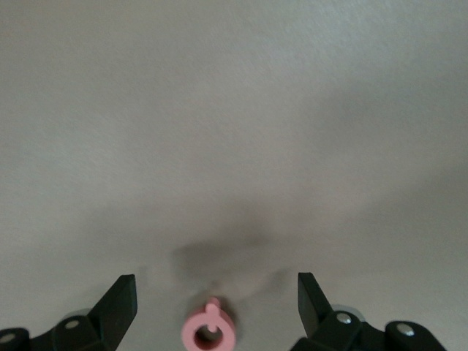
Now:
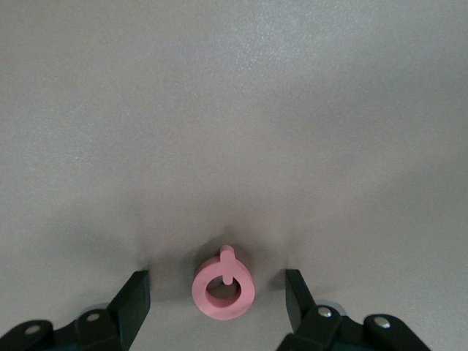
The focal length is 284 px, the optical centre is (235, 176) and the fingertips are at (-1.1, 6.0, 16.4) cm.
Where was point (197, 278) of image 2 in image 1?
[186, 324]
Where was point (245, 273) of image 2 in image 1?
[227, 323]
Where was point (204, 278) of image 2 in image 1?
[192, 324]
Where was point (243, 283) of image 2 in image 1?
[225, 332]
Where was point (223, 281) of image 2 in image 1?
[208, 328]
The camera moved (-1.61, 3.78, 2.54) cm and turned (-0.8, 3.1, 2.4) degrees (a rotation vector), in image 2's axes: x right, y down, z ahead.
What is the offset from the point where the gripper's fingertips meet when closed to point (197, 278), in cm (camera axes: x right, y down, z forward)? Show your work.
Match in image 1: (186, 324)
Lens distortion: small
Corrected for the turn = (186, 324) rotated by (0.8, -3.1, -2.4) degrees = (177, 323)
Disparity in y = 323 − 278 = 45 px
Pixels from centre = 323 − 176 = 147 px
Depth = (focal length × move down − pixels from centre × move ahead) ÷ disparity = (284 × 3.78 − 147 × 2.54) ÷ 45 = (1073.52 − 373.38) ÷ 45 = 700.14 ÷ 45 = 15.6 cm
Right of the camera = (x − centre x) × depth ÷ focal length = (197 − 235) × 15.6 ÷ 284 = -2.1 cm
Down from the camera = (y − centre y) × depth ÷ focal length = (278 − 176) × 15.6 ÷ 284 = 5.6 cm
Offset = (right, down, depth) − fingertips = (-2.1, 5.6, 15.6) − (-1.1, 6.0, 16.4) = (-1.0, -0.4, -0.8) cm
Between the fingers? yes
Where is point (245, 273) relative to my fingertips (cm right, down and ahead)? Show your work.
Match in image 1: (227, 323)
Lens distortion: small
Corrected for the turn = (227, 323) rotated by (0.8, -3.1, -2.4) degrees = (218, 319)
Disparity in y = 319 − 273 = 46 px
Pixels from centre = 319 − 176 = 143 px
Depth = (focal length × move down − pixels from centre × move ahead) ÷ disparity = (284 × 3.78 − 143 × 2.54) ÷ 46 = (1073.52 − 363.22) ÷ 46 = 710.3 ÷ 46 = 15.4 cm
Right of the camera = (x − centre x) × depth ÷ focal length = (245 − 235) × 15.4 ÷ 284 = 0.5 cm
Down from the camera = (y − centre y) × depth ÷ focal length = (273 − 176) × 15.4 ÷ 284 = 5.3 cm
Offset = (right, down, depth) − fingertips = (0.5, 5.3, 15.4) − (-1.1, 6.0, 16.4) = (1.6, -0.7, -1.0) cm
Between the fingers? yes
